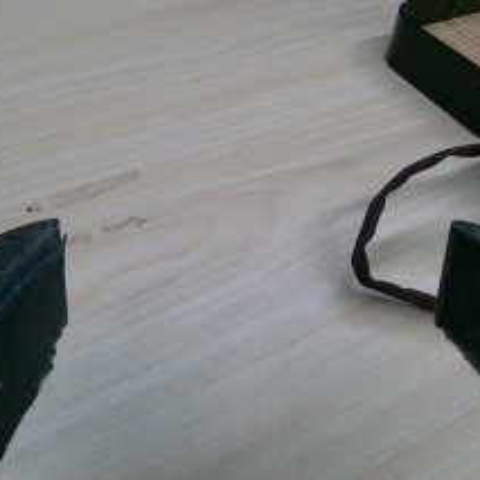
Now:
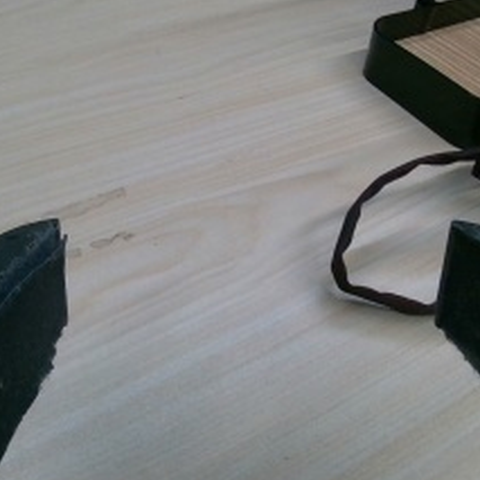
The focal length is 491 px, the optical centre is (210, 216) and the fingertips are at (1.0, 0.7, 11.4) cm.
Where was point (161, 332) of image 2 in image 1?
[173, 322]
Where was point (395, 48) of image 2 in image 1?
[422, 34]
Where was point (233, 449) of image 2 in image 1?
[247, 447]
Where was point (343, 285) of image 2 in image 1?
[364, 279]
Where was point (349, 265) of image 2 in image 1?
[371, 258]
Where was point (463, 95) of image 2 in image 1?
out of view
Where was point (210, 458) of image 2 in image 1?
[223, 455]
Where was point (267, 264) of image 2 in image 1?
[284, 255]
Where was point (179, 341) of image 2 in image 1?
[191, 332]
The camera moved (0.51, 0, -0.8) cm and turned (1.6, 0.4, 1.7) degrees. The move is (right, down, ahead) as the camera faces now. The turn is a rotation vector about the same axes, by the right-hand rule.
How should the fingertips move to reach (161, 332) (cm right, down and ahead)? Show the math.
In image 1: (173, 322)
Lens distortion: small
Without the rotation = (173, 322) rotated by (-1.6, -0.4, -1.7) degrees = (173, 338)
Shift in x = 173 - 161 = 12 px
Pixels from centre = 173 - 210 = -37 px
Depth = (focal length * move right - pixels from centre * move ahead) / shift = (491 * 0.51 - (-37) * (-0.8)) / 12 = (250.41 - 29.6) / 12 = 220.81 / 12 = 18.4 cm
Right of the camera = (x - centre x) * depth / focal length = (161 - 210) * 18.4 / 491 = -1.8 cm
Down from the camera = (y - centre y) * depth / focal length = (332 - 216) * 18.4 / 491 = 4.3 cm
From the fingertips = (right, down, depth) - fingertips = (-1.8, 4.3, 18.4) - (1.0, 0.7, 11.4) = (-2.8, 3.6, 7.0) cm
Would the fingertips close on that exact spot? no
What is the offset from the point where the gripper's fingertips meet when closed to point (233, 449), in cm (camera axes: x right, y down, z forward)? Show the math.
In image 1: (247, 447)
Lens distortion: small
Without the rotation = (247, 447) rotated by (-1.6, -0.4, -1.7) degrees = (251, 463)
Shift in x = 251 - 233 = 18 px
Pixels from centre = 251 - 210 = 41 px
Depth = (focal length * move right - pixels from centre * move ahead) / shift = (491 * 0.51 - 41 * (-0.8)) / 18 = (250.41 - (-32.8)) / 18 = 283.21 / 18 = 15.7 cm
Right of the camera = (x - centre x) * depth / focal length = (233 - 210) * 15.7 / 491 = 0.7 cm
Down from the camera = (y - centre y) * depth / focal length = (449 - 216) * 15.7 / 491 = 7.5 cm
From the fingertips = (right, down, depth) - fingertips = (0.7, 7.5, 15.7) - (1.0, 0.7, 11.4) = (-0.3, 6.8, 4.3) cm
Would the fingertips close on that exact spot? no
